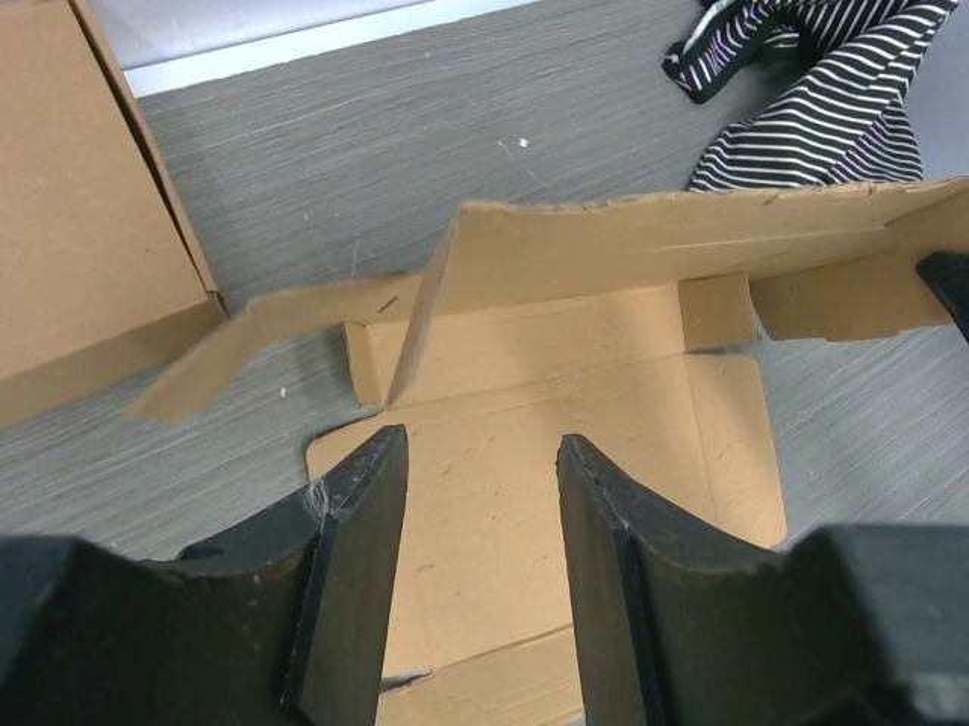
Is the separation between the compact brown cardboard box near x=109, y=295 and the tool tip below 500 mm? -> yes
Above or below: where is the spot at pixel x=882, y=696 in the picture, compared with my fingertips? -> below
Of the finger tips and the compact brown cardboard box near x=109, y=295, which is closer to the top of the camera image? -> the compact brown cardboard box near x=109, y=295
